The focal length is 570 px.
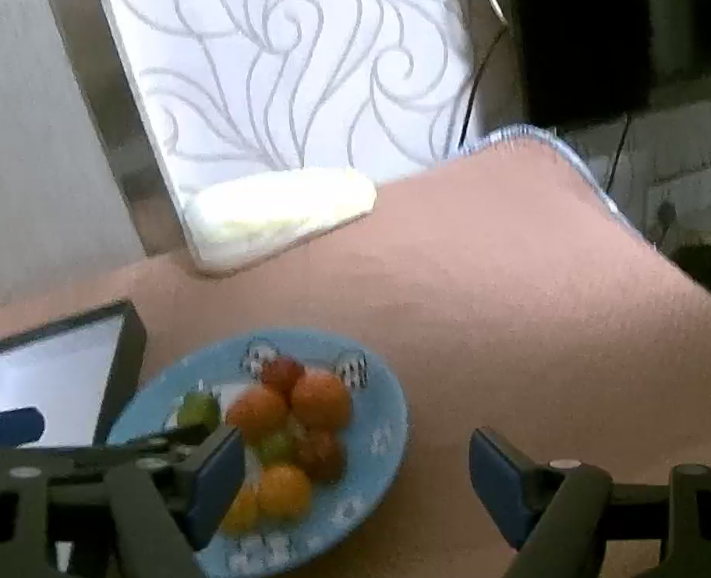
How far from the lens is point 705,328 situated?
1.210ft

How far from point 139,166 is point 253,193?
17.2 centimetres

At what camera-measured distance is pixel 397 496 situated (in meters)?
0.319

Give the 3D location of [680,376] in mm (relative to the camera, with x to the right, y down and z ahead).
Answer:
(216, 57, 339)

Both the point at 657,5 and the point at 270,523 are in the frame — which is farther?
the point at 657,5

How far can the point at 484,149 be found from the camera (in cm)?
70.3

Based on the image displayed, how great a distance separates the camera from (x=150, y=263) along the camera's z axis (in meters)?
0.633

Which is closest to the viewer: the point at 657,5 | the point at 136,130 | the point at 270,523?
the point at 270,523

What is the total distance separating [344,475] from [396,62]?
21.70 inches

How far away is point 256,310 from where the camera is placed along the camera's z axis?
20.04 inches

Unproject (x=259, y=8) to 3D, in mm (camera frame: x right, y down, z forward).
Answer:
(-113, -335, 629)

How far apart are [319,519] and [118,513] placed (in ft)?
0.843

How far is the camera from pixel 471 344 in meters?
0.414

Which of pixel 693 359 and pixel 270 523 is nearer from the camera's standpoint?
pixel 270 523

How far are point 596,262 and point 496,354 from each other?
0.142 metres

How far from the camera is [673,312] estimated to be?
0.392m

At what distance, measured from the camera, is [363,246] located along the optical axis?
56.0 cm

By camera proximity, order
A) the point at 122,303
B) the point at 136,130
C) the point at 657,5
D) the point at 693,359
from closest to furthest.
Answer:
the point at 693,359, the point at 122,303, the point at 136,130, the point at 657,5

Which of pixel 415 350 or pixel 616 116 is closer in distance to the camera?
pixel 415 350

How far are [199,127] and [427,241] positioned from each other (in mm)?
335

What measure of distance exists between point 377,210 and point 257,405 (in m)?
0.316

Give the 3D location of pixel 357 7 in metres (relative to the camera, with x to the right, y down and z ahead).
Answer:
(0.002, -0.348, 0.658)

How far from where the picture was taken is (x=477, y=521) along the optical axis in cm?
29.2
